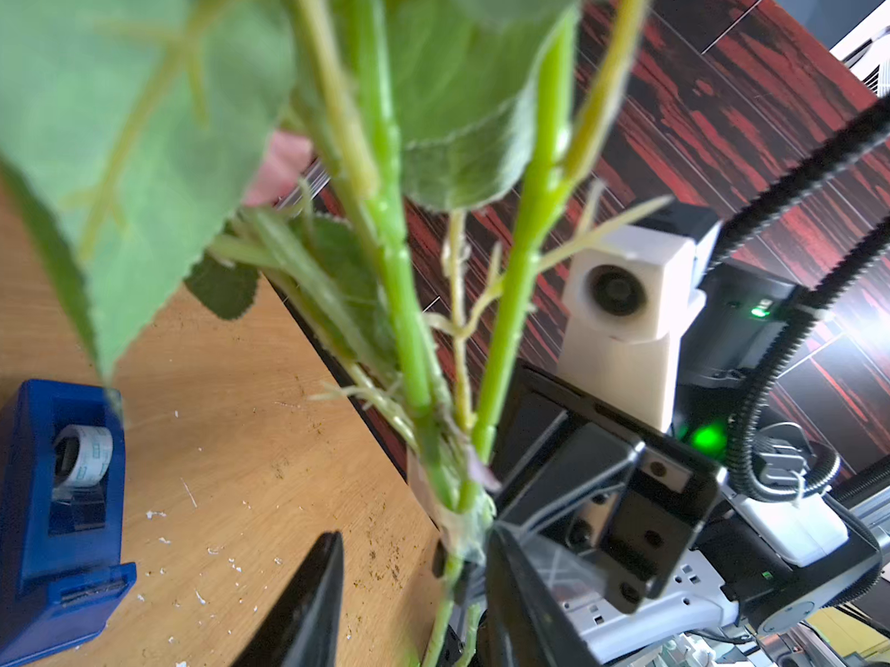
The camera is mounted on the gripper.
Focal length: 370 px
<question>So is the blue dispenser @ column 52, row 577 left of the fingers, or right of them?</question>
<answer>left</answer>
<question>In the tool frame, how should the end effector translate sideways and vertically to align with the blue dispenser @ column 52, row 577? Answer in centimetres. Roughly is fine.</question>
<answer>left: 20 centimetres, down: 12 centimetres</answer>
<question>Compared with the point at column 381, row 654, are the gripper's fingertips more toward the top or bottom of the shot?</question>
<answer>top</answer>
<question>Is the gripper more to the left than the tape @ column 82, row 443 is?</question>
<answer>no</answer>
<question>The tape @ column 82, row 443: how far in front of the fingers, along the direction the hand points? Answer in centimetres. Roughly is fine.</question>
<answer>12 centimetres</answer>
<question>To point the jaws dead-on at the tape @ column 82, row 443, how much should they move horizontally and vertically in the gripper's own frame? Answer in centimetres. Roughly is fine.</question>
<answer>left: 21 centimetres, down: 8 centimetres</answer>
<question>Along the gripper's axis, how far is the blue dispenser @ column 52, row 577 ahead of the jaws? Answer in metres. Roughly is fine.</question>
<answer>0.07 metres</answer>
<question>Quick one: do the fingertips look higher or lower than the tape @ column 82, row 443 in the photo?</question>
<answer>lower</answer>
